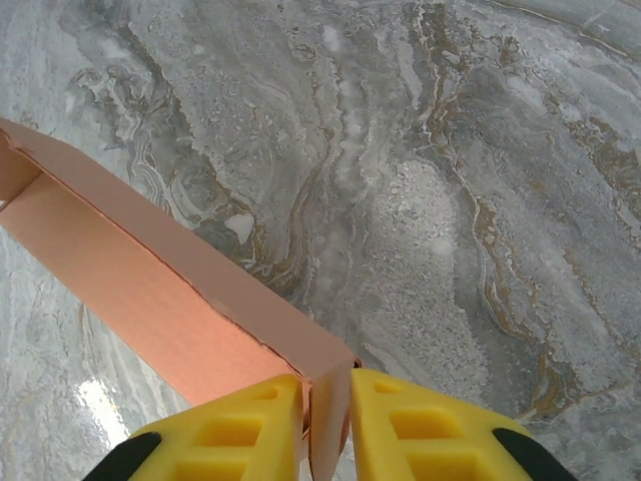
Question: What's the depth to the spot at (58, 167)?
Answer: 12.1 cm

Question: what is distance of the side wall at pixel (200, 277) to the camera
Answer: 10.3 cm

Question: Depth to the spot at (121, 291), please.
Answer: 12.8 cm

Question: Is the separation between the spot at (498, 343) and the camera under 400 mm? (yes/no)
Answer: Yes

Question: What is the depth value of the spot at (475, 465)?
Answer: 5.8 cm

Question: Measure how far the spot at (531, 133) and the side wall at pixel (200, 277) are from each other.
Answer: 24.8 cm

